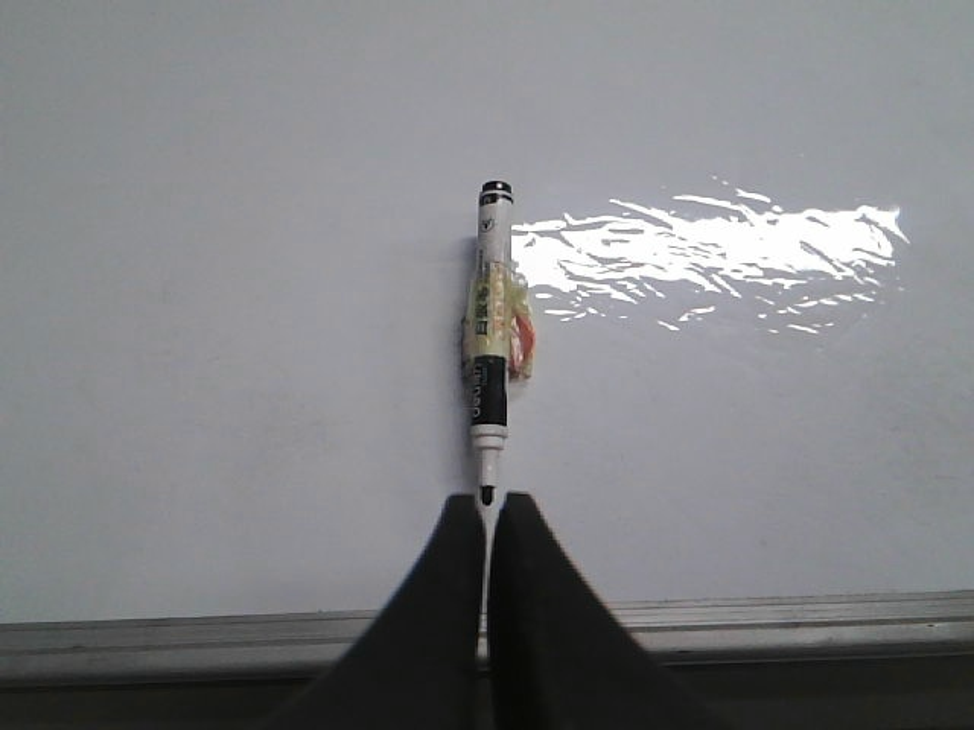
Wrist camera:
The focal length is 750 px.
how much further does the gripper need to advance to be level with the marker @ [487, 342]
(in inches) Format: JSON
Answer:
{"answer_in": 7}
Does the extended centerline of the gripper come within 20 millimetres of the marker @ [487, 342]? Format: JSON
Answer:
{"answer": false}
